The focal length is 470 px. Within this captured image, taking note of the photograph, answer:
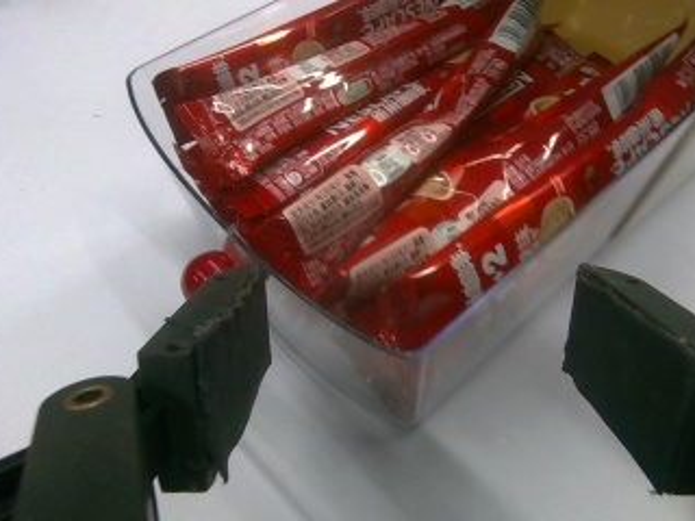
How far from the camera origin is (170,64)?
14.3 cm

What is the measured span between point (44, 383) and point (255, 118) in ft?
0.329

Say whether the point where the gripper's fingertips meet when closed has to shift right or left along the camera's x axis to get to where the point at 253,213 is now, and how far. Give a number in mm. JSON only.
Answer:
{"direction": "left", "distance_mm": 43}

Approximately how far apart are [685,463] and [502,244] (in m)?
0.054

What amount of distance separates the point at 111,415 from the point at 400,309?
0.183 feet

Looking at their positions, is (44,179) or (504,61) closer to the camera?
(504,61)

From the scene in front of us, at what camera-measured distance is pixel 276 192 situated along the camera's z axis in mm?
144

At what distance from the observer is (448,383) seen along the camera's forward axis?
5.21 inches

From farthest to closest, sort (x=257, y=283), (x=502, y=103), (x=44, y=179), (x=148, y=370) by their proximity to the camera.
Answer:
(x=44, y=179) > (x=502, y=103) > (x=257, y=283) > (x=148, y=370)

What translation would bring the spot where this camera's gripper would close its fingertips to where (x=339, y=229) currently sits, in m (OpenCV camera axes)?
(-0.017, -0.014, 0.005)

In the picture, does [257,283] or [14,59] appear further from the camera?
[14,59]

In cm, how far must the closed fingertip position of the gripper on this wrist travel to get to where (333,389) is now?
5.1

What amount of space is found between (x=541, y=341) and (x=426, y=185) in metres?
0.074

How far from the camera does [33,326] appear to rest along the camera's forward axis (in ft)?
0.508

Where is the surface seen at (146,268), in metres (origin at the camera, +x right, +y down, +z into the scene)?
(-0.071, 0.003, 0.172)

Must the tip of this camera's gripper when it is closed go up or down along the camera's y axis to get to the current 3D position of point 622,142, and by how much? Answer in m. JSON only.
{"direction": "up", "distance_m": 0.038}

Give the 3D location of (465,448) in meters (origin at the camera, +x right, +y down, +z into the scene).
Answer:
(0.035, 0.055, 0.137)

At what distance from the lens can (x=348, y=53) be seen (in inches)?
6.22

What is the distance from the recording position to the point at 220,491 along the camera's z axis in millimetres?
127

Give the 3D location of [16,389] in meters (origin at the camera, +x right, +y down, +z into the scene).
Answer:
(-0.096, 0.037, 0.142)

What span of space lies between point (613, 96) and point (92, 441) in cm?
15.0

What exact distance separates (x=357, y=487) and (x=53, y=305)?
114 millimetres

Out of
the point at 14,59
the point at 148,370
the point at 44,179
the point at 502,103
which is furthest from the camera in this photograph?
the point at 14,59

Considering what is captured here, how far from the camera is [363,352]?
0.100 metres

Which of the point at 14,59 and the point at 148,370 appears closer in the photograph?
the point at 148,370

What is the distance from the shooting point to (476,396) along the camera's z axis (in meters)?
0.147

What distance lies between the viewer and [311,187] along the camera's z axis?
0.116m
